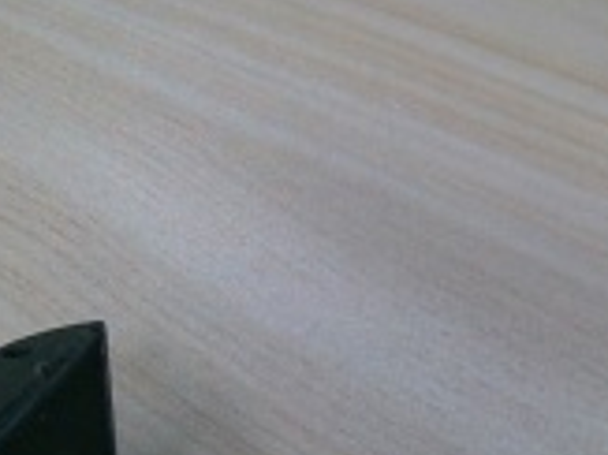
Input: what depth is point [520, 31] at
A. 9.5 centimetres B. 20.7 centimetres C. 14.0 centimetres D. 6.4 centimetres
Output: C.
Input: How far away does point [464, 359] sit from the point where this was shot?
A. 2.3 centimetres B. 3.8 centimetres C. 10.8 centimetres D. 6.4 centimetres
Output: C.
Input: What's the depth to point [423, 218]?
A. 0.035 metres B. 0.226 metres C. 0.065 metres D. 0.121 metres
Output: D.
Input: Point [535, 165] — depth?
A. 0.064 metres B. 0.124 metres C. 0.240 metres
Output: B.
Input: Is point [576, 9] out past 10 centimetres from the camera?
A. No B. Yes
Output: B.
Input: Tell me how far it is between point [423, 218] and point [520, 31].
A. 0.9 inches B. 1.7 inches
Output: B.
